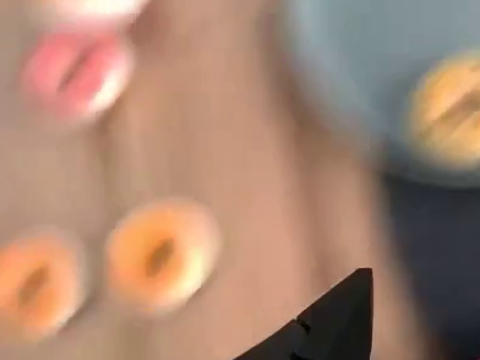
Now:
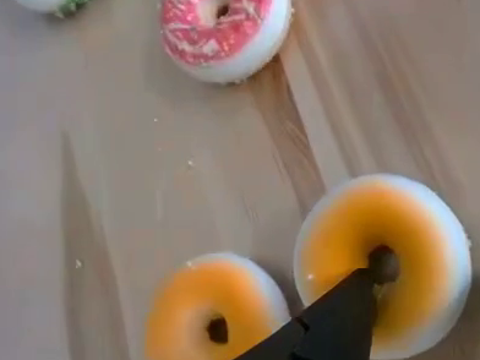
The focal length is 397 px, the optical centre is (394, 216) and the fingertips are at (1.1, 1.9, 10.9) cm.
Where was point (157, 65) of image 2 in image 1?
[21, 101]
